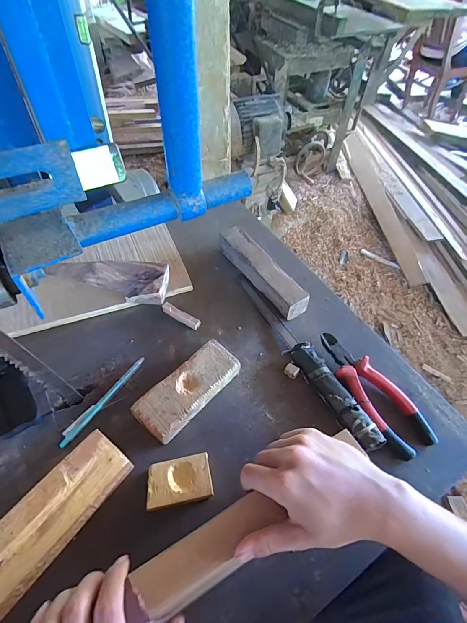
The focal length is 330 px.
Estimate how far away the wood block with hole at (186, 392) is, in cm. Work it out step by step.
Edge pixels: (145, 427), (225, 349)
Actual size parallel to the image plane ≈ 14.5 cm
Size in the image = √((225 − 145)² + (427 − 349)²) = 112 px
Depth = focal length × actual size / size in the image = 330 × 14.5 / 112 = 42.7 cm
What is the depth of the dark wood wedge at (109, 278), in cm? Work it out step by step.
Edge pixels: (45, 274), (169, 281)
Actual size parallel to the image plane ≈ 19.2 cm
Size in the image = √((169 − 45)² + (281 − 274)²) = 124 px
Depth = focal length × actual size / size in the image = 330 × 19.2 / 124 = 51.1 cm
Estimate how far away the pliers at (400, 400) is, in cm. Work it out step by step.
Edge pixels: (321, 334), (415, 455)
Actual size parallel to the image plane ≈ 20.6 cm
Size in the image = √((415 − 321)² + (455 − 334)²) = 153 px
Depth = focal length × actual size / size in the image = 330 × 20.6 / 153 = 44.4 cm
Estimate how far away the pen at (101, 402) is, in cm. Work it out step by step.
Edge pixels: (144, 359), (59, 445)
Actual size parallel to the image plane ≈ 15.6 cm
Size in the image = √((144 − 59)² + (445 − 359)²) = 121 px
Depth = focal length × actual size / size in the image = 330 × 15.6 / 121 = 42.5 cm
